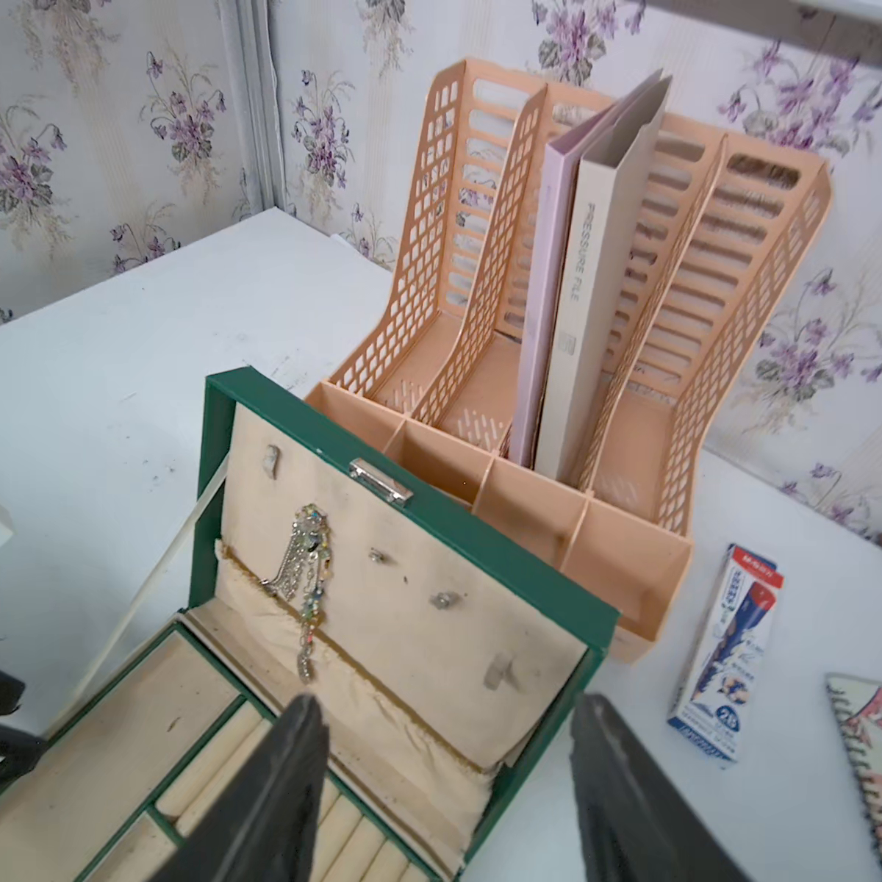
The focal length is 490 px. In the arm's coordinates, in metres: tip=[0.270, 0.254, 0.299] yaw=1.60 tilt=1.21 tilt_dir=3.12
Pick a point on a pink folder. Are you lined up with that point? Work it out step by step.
Pink folder: at (565, 148)
Where the gripper would land if lowered straight down: (389, 854)
Gap right in the picture ≈ 0.063 m
Gap up in the picture ≈ 0.256 m
Picture right, in the arm's axes = (cos(yaw), sin(yaw)) = (cos(1.60), sin(1.60)) = (-0.029, 1.000)
Picture up, in the arm's axes = (-sin(yaw), cos(yaw)) = (-1.000, -0.029)
Move = gap right × picture right + gap up × picture up = 0.063 × (-0.029, 1.000) + 0.256 × (-1.000, -0.029) = (-0.258, 0.056) m
Target = tip + move = (0.270, 0.254) + (-0.258, 0.056) = (0.012, 0.310) m
Distance to move = √((-0.258)² + 0.056²) = 0.264 m
Lined up (within 0.02 m)? 0.264 ≥ 0.02, so no
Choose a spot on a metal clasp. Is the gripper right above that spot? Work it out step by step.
Metal clasp: at (364, 472)
Where the gripper would land if lowered straight down: (389, 854)
Gap right in the picture ≈ -0.027 m
Gap up in the picture ≈ 0.118 m
Picture right, in the arm's axes = (cos(yaw), sin(yaw)) = (cos(1.60), sin(1.60)) = (-0.029, 1.000)
Picture up, in the arm's axes = (-sin(yaw), cos(yaw)) = (-1.000, -0.029)
Move = gap right × picture right + gap up × picture up = -0.027 × (-0.029, 1.000) + 0.118 × (-1.000, -0.029) = (-0.117, -0.030) m
Target = tip + move = (0.270, 0.254) + (-0.117, -0.030) = (0.153, 0.224) m
Distance to move = √((-0.117)² + (-0.030)²) = 0.121 m
Lined up (within 0.02 m)? 0.121 ≥ 0.02, so no
